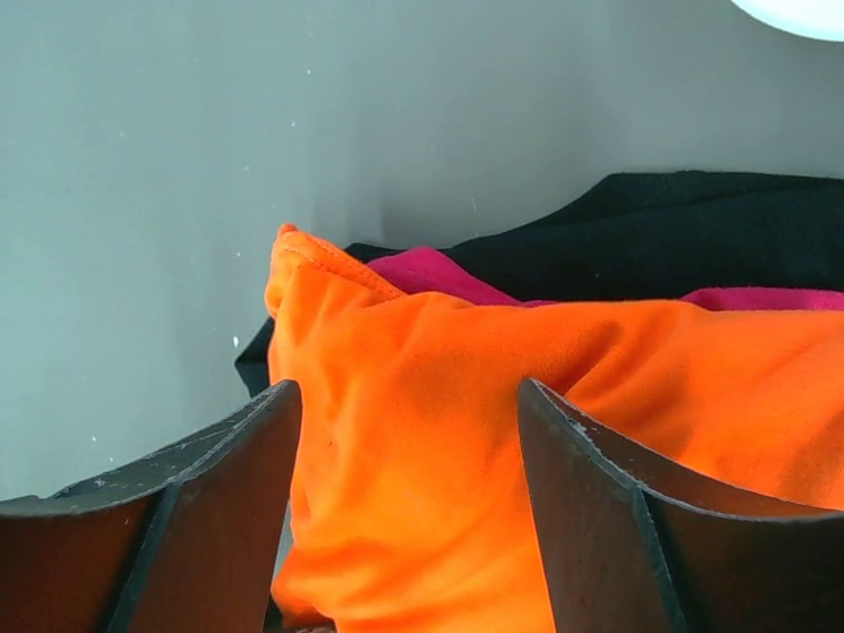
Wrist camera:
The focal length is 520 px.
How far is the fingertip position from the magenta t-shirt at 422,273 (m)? 0.086
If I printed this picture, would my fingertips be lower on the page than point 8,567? no
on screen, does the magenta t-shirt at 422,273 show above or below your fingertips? above
